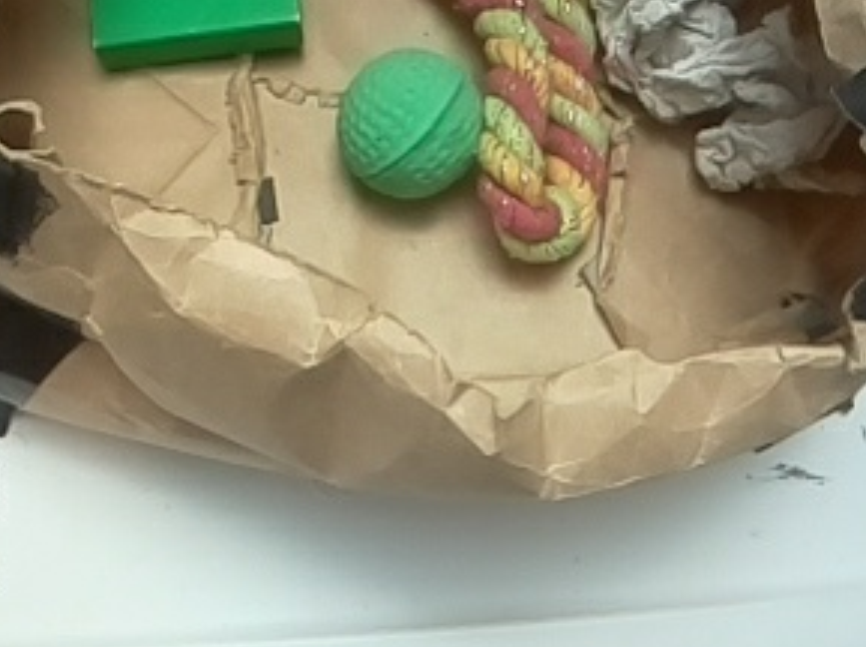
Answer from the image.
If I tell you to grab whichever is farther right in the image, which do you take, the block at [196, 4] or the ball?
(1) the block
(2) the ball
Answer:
2
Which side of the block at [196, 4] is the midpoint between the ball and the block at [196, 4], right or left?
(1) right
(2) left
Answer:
1
